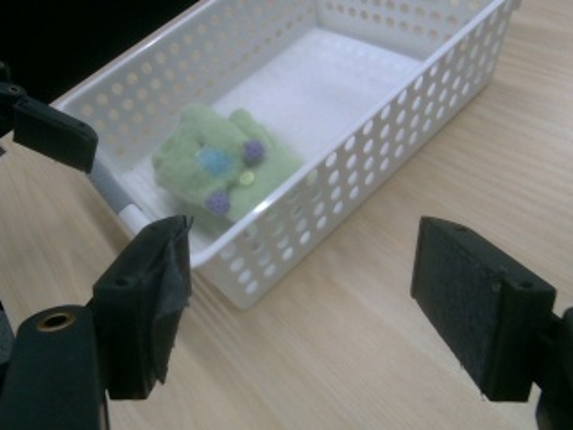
The surface at x=525, y=337 appears at a camera distance of 2.8 inches.
Depth-wise, the surface at x=276, y=371 exceeds the surface at x=527, y=303 by 6.1 inches.
Of the surface at x=289, y=135 and the surface at x=389, y=106, the lower depth value goes to the surface at x=389, y=106.
